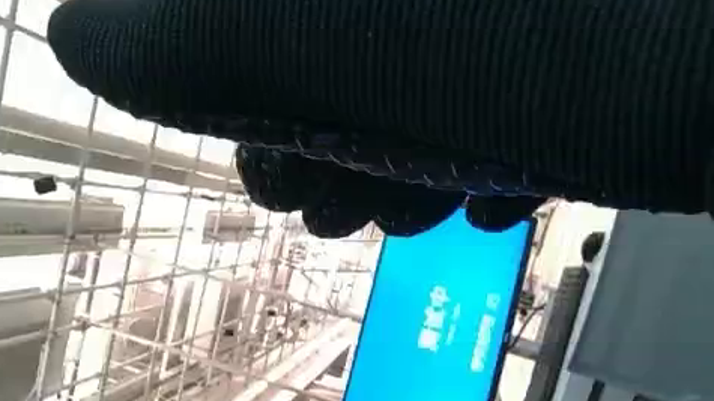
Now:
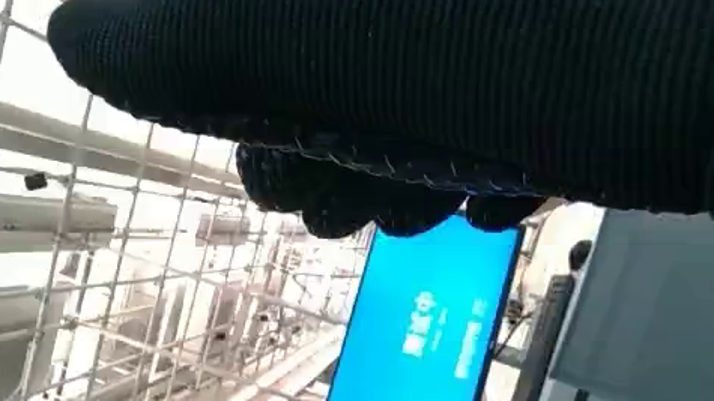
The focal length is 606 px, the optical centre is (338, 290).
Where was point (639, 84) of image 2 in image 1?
on the gripper
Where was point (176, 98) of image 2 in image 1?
on the gripper
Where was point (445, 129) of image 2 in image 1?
on the gripper
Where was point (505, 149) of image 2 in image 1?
on the gripper
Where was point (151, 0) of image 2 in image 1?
on the gripper
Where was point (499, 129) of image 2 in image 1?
on the gripper
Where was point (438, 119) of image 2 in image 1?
on the gripper
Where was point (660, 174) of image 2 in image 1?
on the gripper
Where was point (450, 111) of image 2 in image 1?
on the gripper
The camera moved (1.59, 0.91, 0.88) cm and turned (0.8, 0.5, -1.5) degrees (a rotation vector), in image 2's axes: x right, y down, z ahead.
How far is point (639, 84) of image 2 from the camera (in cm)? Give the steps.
Same point in image 1: it moves with the camera, so can't triangulate
Depth ≈ 5.5 cm
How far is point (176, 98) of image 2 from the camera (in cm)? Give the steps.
Same point in image 1: it moves with the camera, so can't triangulate
Depth ≈ 7.4 cm
